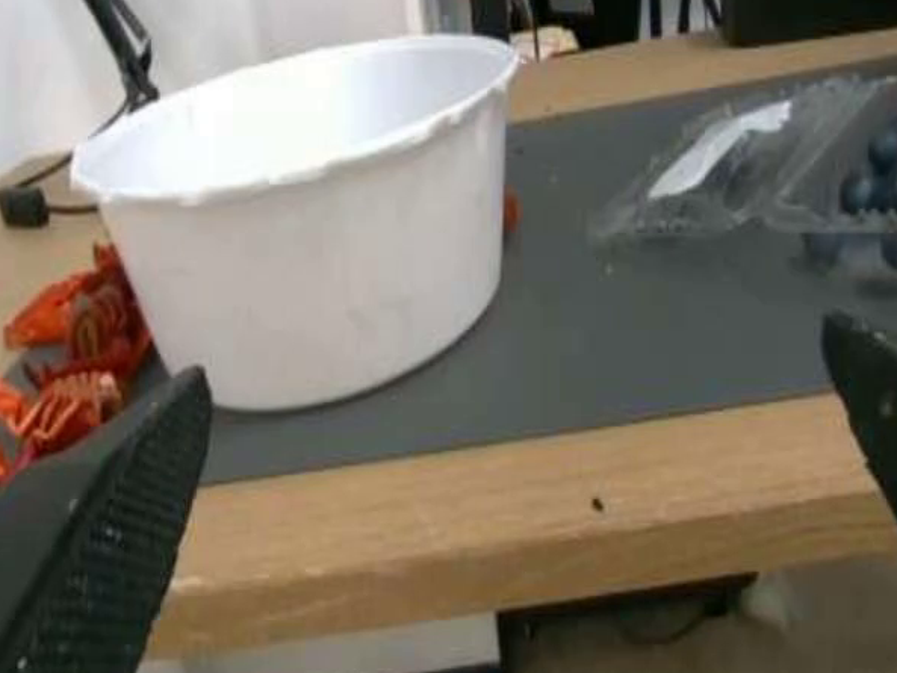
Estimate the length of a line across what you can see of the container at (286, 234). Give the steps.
Actual size ≈ 17.4 cm
Edge pixels: (128, 275), (502, 180)
Size in the image = √((502 - 128)² + (275 - 180)²) = 386 px
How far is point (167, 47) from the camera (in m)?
0.86
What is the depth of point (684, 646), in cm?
117.6
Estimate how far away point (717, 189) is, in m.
0.40
